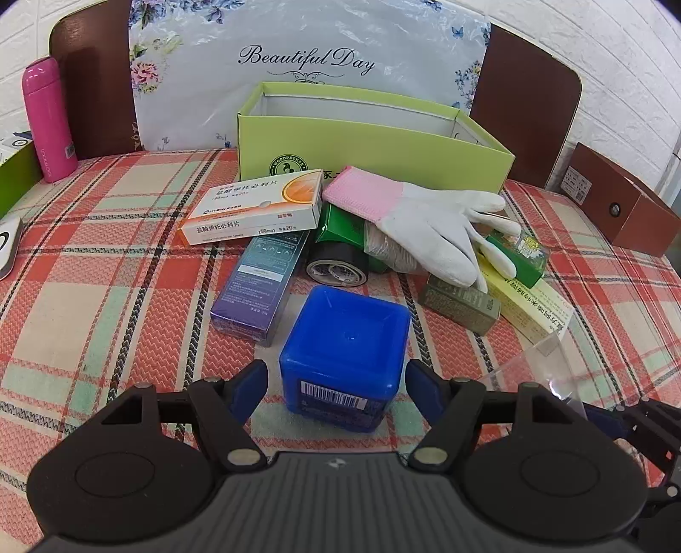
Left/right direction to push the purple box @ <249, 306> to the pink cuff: right.
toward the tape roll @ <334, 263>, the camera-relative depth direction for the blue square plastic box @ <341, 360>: farther
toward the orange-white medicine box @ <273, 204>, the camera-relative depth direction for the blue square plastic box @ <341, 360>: farther
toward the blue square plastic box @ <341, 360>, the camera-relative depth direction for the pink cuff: closer
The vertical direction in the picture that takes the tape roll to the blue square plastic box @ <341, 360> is down.
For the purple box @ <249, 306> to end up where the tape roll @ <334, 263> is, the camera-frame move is 5 centimeters to the right, 3 centimeters up and 3 centimeters forward.
